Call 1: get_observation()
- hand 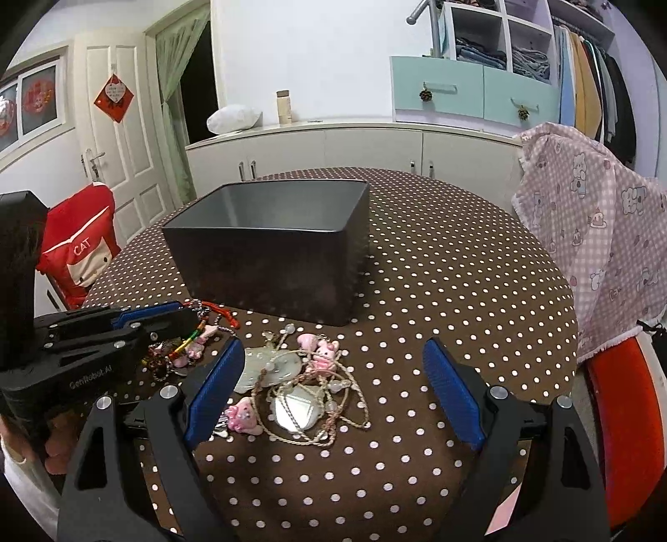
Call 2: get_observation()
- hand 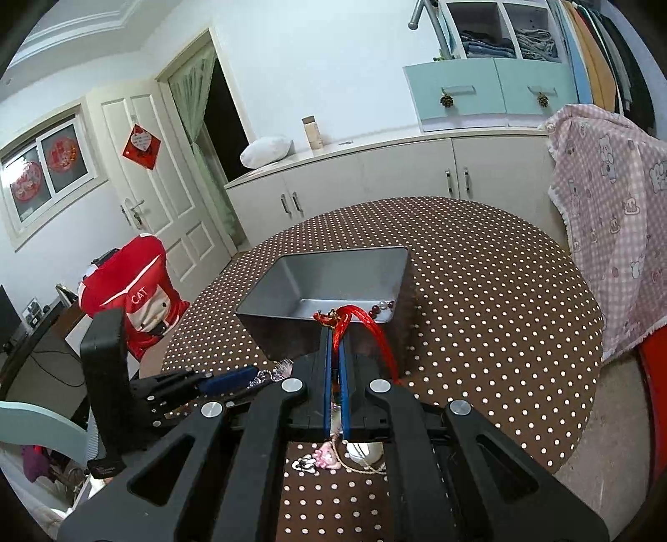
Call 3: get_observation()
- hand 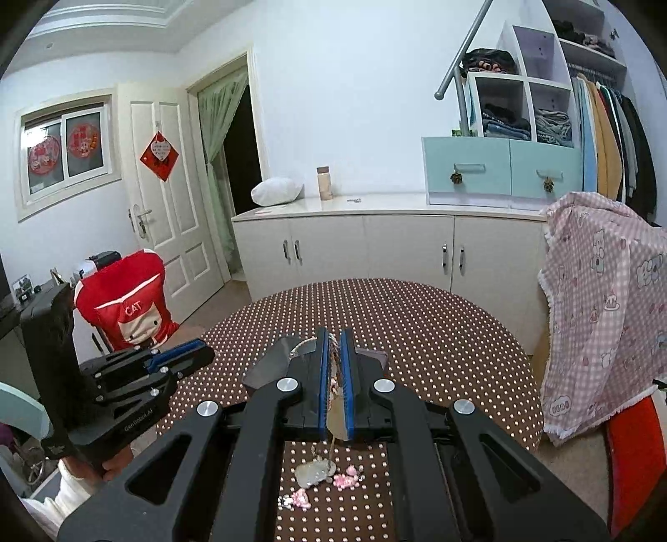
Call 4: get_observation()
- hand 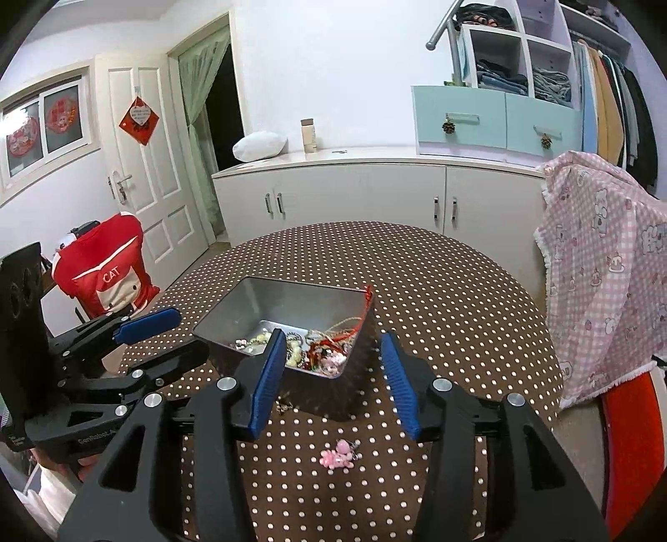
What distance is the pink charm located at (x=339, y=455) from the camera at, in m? I'd say 0.155 metres.
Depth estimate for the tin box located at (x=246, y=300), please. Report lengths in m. 0.271 metres.
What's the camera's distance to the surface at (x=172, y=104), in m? 1.533 metres, roughly.
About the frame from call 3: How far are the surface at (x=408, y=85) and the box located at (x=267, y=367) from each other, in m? 1.457 metres or so.
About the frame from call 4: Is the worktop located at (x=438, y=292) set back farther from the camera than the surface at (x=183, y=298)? no
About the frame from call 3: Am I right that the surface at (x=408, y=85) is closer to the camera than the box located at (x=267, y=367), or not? no
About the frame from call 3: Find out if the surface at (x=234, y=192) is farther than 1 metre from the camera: yes
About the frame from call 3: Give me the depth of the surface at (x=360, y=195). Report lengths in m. Estimated at 1.441 metres.
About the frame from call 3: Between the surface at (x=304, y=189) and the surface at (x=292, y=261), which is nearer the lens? The surface at (x=292, y=261) is in front.
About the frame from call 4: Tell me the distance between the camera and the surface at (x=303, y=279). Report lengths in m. The surface at (x=303, y=279) sits about 0.368 metres away.
